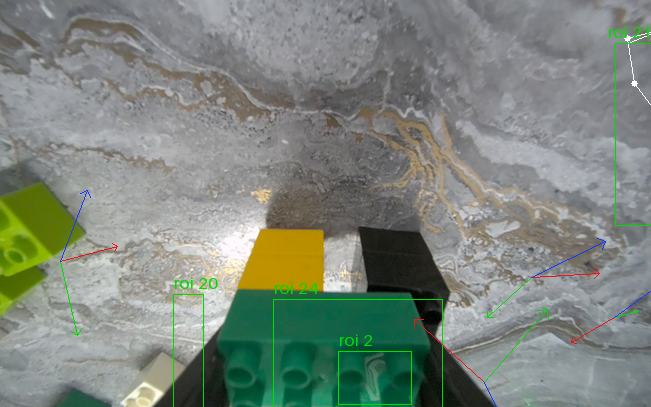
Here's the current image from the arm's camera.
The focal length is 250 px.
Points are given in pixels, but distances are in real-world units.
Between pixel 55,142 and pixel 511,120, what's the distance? Approximately 0.207 m.
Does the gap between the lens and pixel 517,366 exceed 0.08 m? yes
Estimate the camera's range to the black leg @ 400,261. It's about 0.108 m away.
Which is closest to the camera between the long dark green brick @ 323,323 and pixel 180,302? Should be the long dark green brick @ 323,323.
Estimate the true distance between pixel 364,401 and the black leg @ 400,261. Best guess: 0.048 m.
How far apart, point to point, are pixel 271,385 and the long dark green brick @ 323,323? approx 0.025 m
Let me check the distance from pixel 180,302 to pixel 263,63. Best guess: 0.138 m.
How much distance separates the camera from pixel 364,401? Its depth is about 0.081 m.
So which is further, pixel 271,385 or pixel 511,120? Probably pixel 511,120.
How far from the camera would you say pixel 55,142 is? Roughly 0.116 m.
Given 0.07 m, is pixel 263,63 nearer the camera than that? no
